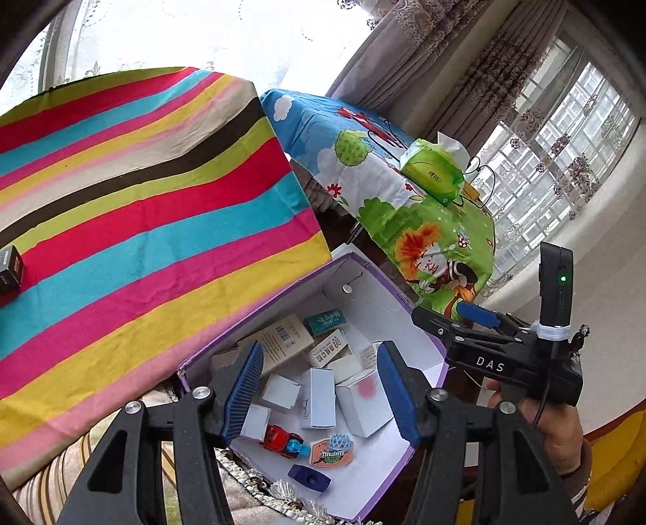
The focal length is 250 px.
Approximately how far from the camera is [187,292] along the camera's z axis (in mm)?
241

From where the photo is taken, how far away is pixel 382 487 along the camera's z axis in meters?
0.194

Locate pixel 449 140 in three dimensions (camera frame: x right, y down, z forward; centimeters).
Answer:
(27.5, -29.1, 40.9)

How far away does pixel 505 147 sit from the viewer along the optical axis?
1.120 m

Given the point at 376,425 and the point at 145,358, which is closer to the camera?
the point at 145,358

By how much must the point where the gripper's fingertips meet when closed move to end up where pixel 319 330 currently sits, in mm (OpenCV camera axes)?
(2, 45, 247)

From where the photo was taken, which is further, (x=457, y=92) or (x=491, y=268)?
(x=457, y=92)

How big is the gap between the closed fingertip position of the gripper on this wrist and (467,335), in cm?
11.2

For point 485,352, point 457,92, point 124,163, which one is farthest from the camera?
point 457,92

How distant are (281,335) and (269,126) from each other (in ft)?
1.061

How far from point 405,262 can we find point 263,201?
30.5cm

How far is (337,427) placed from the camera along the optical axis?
320 millimetres

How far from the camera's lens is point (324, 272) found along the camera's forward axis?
35.1 centimetres

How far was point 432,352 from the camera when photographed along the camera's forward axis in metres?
0.363

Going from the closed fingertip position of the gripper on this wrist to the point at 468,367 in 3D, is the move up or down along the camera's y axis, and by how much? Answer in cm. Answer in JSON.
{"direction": "down", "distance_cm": 2.5}

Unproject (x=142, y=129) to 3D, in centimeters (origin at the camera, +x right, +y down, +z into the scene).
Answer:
(-34.3, -29.2, 32.8)

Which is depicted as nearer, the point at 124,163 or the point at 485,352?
the point at 485,352

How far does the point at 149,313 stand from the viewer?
0.682 ft

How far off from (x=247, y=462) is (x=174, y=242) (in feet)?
0.834

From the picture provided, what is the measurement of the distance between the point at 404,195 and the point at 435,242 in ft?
0.352

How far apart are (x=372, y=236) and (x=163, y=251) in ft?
1.301

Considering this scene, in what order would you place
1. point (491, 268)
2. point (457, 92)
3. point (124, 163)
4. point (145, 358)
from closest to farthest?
point (145, 358)
point (124, 163)
point (491, 268)
point (457, 92)

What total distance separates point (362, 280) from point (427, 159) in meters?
0.280

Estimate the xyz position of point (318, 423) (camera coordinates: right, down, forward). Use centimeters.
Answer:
(0.0, 18.3, 27.8)

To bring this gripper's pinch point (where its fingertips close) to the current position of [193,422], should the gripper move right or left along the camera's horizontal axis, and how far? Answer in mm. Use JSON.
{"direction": "left", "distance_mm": 39}

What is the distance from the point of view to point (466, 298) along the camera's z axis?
41.8 centimetres

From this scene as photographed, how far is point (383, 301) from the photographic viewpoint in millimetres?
393
